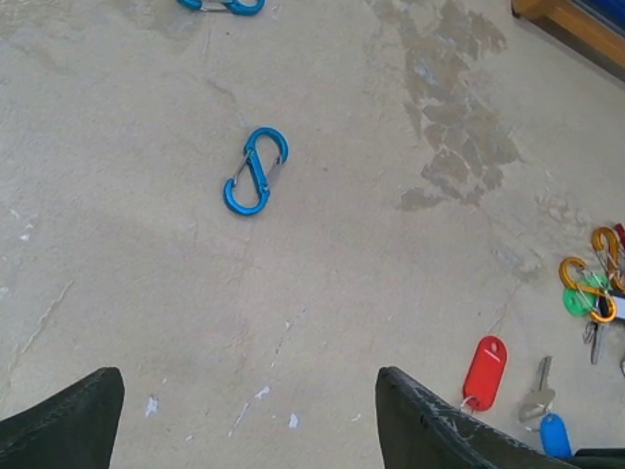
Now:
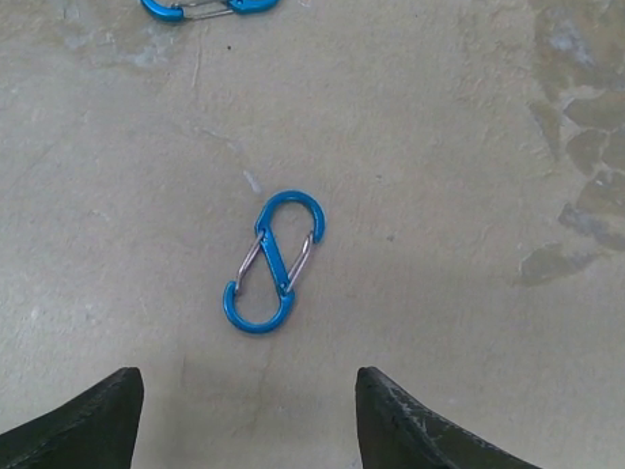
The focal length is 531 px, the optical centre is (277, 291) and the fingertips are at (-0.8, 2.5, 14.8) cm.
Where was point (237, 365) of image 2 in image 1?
[230, 236]
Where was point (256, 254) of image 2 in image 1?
[245, 164]
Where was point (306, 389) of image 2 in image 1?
[274, 258]
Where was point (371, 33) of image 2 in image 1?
[313, 42]
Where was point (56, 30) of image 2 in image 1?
out of view
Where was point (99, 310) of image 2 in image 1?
[139, 188]
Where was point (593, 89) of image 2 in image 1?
[437, 100]
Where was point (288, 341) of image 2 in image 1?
[263, 225]
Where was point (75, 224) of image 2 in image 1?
[123, 128]
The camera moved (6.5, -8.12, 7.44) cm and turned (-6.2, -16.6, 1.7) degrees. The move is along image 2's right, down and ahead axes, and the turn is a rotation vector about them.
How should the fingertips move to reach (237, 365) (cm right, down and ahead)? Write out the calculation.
Match in image 1: (230, 236)
Lens distortion: small
Without the rotation = (230, 236) rotated by (6.2, 16.6, -1.7) degrees = (384, 174)
Shift in y = 174 − 365 = -191 px
Pixels from centre = 174 − 291 = -117 px
Depth = (focal length × move down − pixels from centre × move ahead) ÷ shift = (531 × (-8.12) − (-117) × 7.44) ÷ (-191) = (-4311.72 − (-870.48)) ÷ (-191) = -3441.24 ÷ (-191) = 18.0 cm
Right of the camera = (x − centre x) × depth ÷ focal length = (237 − 277) × 18.0 ÷ 531 = -1.4 cm
Down from the camera = (y − centre y) × depth ÷ focal length = (365 − 291) × 18.0 ÷ 531 = 2.5 cm
From the fingertips = (right, down, depth) − fingertips = (-1.4, 2.5, 18.0) − (-0.8, 2.5, 14.8) = (-0.6, 0.0, 3.2) cm
Would the fingertips close on that exact spot? no
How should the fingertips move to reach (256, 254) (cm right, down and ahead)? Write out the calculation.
Match in image 1: (245, 164)
Lens distortion: small
Without the rotation = (245, 164) rotated by (6.2, 16.6, -1.7) degrees = (398, 96)
Shift in y = 96 − 254 = -158 px
Pixels from centre = 96 − 291 = -195 px
Depth = (focal length × move down − pixels from centre × move ahead) ÷ shift = (531 × (-8.12) − (-195) × 7.44) ÷ (-158) = (-4311.72 − (-1450.8)) ÷ (-158) = -2860.92 ÷ (-158) = 18.1 cm
Right of the camera = (x − centre x) × depth ÷ focal length = (256 − 277) × 18.1 ÷ 531 = -0.7 cm
Down from the camera = (y − centre y) × depth ÷ focal length = (254 − 291) × 18.1 ÷ 531 = -1.3 cm
From the fingertips = (right, down, depth) − fingertips = (-0.7, -1.3, 18.1) − (-0.8, 2.5, 14.8) = (0.1, -3.8, 3.3) cm
Would the fingertips close on that exact spot? no
